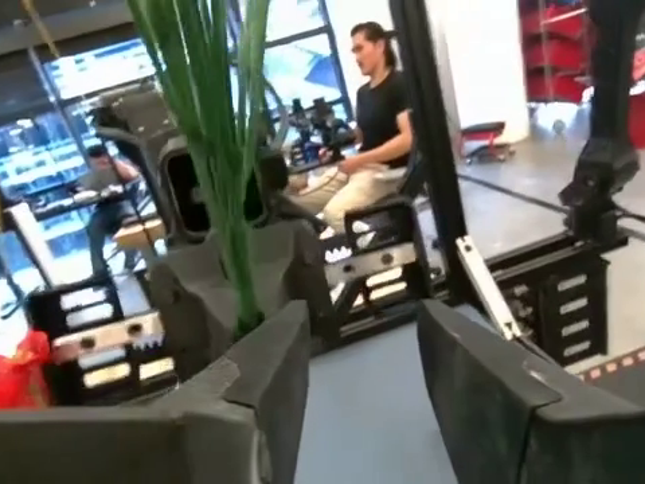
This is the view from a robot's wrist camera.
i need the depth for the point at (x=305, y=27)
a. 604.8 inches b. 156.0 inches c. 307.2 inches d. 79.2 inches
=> b
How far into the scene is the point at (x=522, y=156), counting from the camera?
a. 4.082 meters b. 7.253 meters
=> a
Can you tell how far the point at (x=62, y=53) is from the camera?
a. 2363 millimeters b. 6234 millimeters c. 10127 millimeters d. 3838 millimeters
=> d
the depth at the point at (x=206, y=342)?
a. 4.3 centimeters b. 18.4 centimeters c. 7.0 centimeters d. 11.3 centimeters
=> b
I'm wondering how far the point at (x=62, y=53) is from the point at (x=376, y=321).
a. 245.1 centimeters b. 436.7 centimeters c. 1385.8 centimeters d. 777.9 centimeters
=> b
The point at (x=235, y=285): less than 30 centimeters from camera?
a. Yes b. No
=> a
